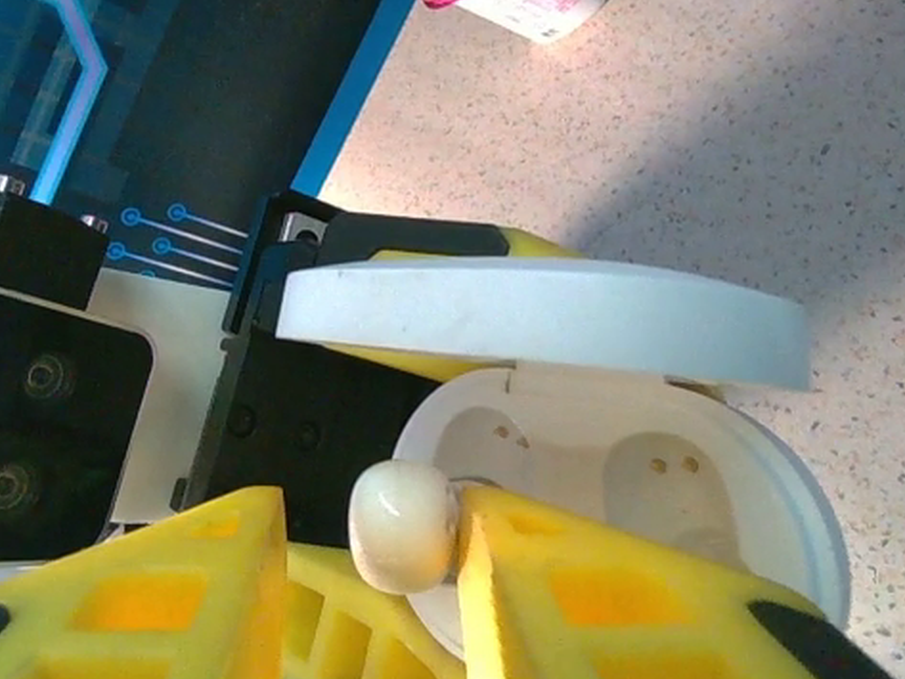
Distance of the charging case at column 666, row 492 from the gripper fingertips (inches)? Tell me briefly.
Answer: It measures 1.4 inches.
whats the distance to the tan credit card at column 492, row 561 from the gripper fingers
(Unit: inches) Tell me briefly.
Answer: This photo doesn't show any tan credit card.
